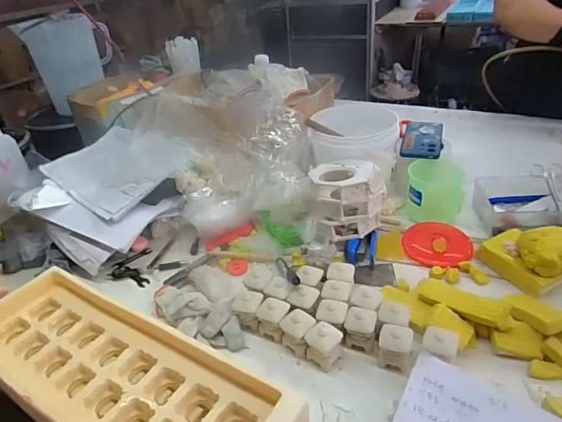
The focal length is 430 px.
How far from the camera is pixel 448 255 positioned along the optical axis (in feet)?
2.496

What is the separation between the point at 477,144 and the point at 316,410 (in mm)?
828

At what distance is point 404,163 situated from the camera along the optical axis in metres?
0.884

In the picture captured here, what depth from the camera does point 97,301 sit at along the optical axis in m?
0.616

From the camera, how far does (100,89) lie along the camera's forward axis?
1.134 meters

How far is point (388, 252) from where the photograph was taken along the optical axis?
2.472 feet

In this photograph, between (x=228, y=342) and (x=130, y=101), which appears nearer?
(x=228, y=342)

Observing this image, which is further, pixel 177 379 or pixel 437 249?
pixel 437 249

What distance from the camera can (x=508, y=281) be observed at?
25.81 inches

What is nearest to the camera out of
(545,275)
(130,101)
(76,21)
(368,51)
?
(545,275)

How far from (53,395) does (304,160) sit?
0.563m

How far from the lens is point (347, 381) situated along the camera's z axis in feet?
1.817

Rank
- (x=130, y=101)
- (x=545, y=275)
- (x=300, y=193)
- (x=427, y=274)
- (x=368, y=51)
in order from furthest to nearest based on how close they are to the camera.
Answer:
(x=368, y=51)
(x=130, y=101)
(x=300, y=193)
(x=427, y=274)
(x=545, y=275)

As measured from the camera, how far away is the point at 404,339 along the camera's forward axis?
0.553 meters

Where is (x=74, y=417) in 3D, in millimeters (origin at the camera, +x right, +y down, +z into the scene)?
(-228, 227, 475)

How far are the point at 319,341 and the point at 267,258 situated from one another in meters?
0.239

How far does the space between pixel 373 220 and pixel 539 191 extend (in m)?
0.330

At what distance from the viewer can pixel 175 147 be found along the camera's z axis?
32.85 inches

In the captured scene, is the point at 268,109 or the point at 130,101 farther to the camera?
the point at 130,101

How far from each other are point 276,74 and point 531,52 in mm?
645

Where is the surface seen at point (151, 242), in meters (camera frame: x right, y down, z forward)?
(-0.256, 0.063, 0.849)

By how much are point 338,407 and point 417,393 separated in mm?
98

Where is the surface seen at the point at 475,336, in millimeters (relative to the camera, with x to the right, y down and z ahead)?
(262, 169, 578)
